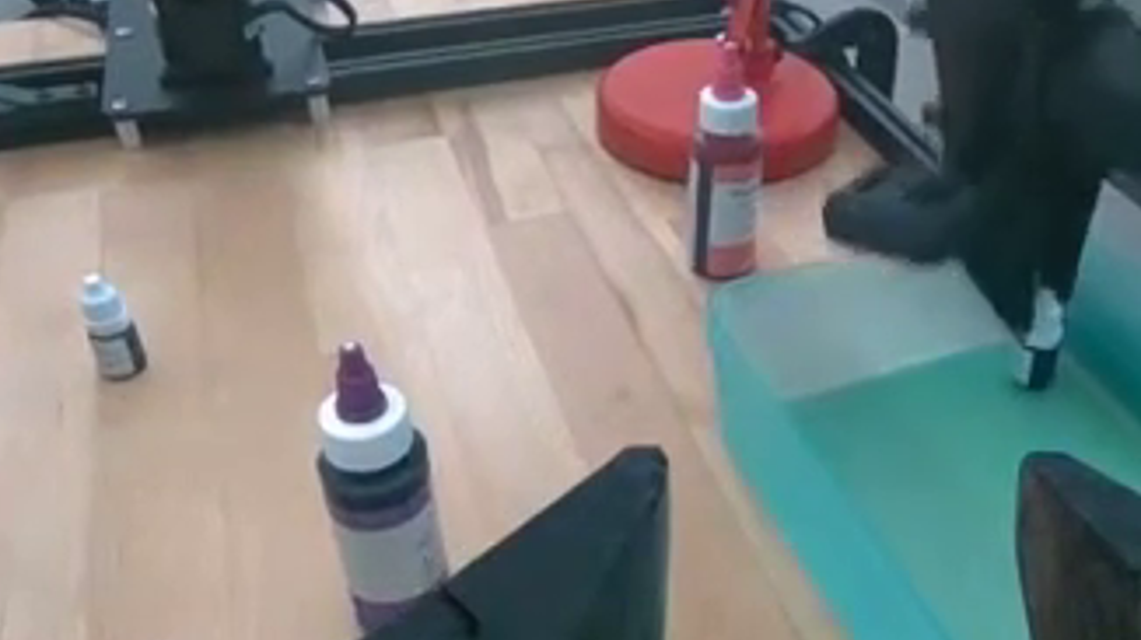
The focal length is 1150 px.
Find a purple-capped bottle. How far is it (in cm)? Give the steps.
Position in the image: (372, 459)
Edge pixels: (327, 495), (430, 471)
Size in pixels = √((430 − 327)² + (495 − 471)²) = 106 px
Physical size ≈ 3.2 cm
Depth = focal length × physical size ÷ size in pixels = 1150 × 3.2 ÷ 106 = 34.7 cm
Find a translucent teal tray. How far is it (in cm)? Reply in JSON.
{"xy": [876, 417], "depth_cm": 50.3}
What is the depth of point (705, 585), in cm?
42.6
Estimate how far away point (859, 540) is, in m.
0.377
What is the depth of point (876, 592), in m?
0.376
